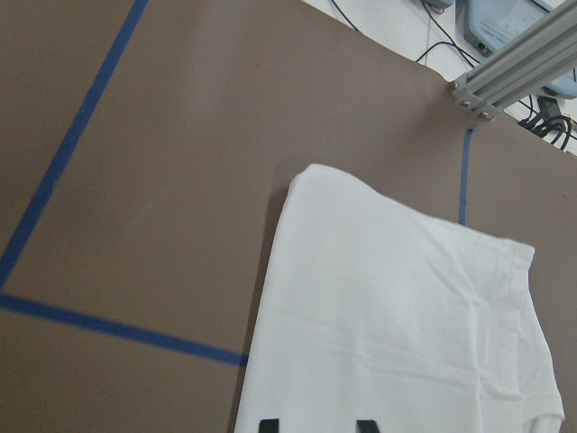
What distance separates the point at (491, 137) from the camera? [cm] No need to be exact. Number only.
55

What distance separates the point at (180, 358) from the camera? [cm] No need to be exact. Number only.
31

What distance separates the point at (144, 331) from the camera? [cm] No need to be exact. Number only.
30

What distance separates the point at (521, 330) from the camera? [cm] No need to be exact. Number only.
47

What distance separates the point at (187, 405) from the camera? [cm] No need to be exact. Number only.
30

What distance separates the point at (441, 376) from the camera? [cm] No need to be exact. Number only.
40

From the camera, how far is the point at (252, 396)? [cm] No need to be exact. Number only.
32

How much is the distance from the point at (521, 330) to the point at (441, 376)? [cm] No need to be exact. Number only.
13

